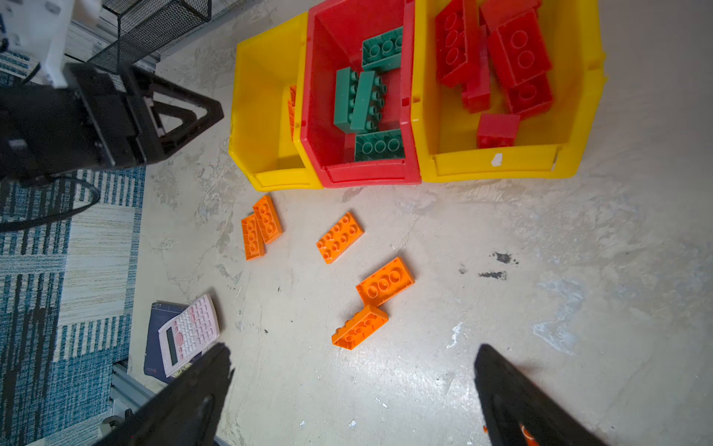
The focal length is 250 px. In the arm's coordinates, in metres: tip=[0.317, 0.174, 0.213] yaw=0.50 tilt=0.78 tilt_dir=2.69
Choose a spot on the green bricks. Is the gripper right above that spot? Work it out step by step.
Green bricks: at (363, 101)
Going straight down, the gripper lands at: (442, 295)
Error right in the image: about -0.069 m
Error up in the image: about 0.203 m
Image right, in the arm's axes = (cos(yaw), sin(yaw)) = (cos(0.50), sin(0.50)) = (0.878, 0.479)
Image up, in the arm's axes = (-sin(yaw), cos(yaw)) = (-0.479, 0.878)
Move = error right * image right + error up * image up = -0.069 * (0.878, 0.479) + 0.203 * (-0.479, 0.878) = (-0.158, 0.145) m
Target = tip + move = (0.317, 0.174) + (-0.158, 0.145) = (0.159, 0.319) m
Length of the move = sqrt((-0.158)^2 + 0.145^2) = 0.214 m
Lined up (within 0.02 m)? 0.214 >= 0.02, so no
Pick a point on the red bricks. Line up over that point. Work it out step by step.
Red bricks: at (512, 50)
Going straight down, the gripper lands at: (442, 295)
Error right in the image: about 0.074 m
Error up in the image: about 0.196 m
Image right, in the arm's axes = (cos(yaw), sin(yaw)) = (cos(0.50), sin(0.50)) = (0.878, 0.479)
Image up, in the arm's axes = (-sin(yaw), cos(yaw)) = (-0.479, 0.878)
Move = error right * image right + error up * image up = 0.074 * (0.878, 0.479) + 0.196 * (-0.479, 0.878) = (-0.029, 0.208) m
Target = tip + move = (0.317, 0.174) + (-0.029, 0.208) = (0.288, 0.382) m
Length of the move = sqrt((-0.029)^2 + 0.208^2) = 0.210 m
Already lined up (within 0.02 m)? 0.210 >= 0.02, so no
